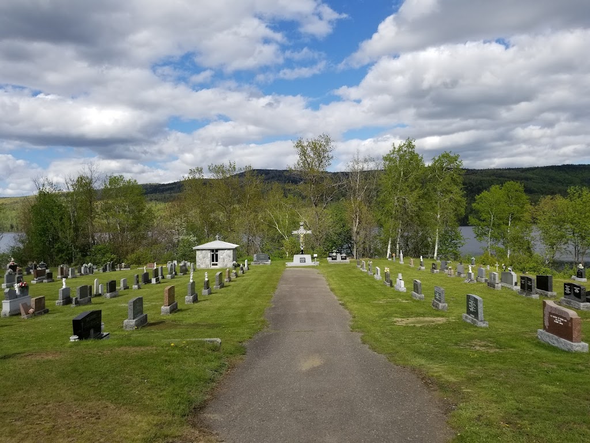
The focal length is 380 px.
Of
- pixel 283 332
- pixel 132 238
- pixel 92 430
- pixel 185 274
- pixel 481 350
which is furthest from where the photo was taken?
pixel 132 238

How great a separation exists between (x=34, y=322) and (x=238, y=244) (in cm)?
3885

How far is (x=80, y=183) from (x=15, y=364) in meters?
51.4

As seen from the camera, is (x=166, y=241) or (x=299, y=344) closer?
(x=299, y=344)

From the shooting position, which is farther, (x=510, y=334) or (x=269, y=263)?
(x=269, y=263)

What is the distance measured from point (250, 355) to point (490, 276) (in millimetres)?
18180

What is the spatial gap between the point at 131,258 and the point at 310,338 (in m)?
41.6

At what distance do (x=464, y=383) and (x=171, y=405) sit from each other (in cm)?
573

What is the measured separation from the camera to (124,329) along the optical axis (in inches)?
522

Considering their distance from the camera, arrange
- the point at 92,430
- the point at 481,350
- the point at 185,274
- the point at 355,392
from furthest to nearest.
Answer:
the point at 185,274 > the point at 481,350 > the point at 355,392 > the point at 92,430

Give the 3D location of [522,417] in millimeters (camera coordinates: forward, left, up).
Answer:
(6145, -3684, -3172)

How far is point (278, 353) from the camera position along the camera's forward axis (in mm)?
10352

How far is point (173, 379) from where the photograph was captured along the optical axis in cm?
792

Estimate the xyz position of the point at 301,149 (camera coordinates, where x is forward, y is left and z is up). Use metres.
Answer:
(50.16, -0.80, 9.47)

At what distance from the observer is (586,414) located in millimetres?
6137

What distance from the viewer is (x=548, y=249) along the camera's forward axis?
47062 mm

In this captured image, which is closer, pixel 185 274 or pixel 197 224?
pixel 185 274

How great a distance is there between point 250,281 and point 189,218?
33270mm

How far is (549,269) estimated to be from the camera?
3575cm

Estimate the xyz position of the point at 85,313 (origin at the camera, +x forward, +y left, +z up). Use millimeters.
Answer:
(10945, 6032, -2647)

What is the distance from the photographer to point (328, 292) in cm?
2214

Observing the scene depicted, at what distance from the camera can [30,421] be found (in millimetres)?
5898

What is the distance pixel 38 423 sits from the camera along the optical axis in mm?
5887
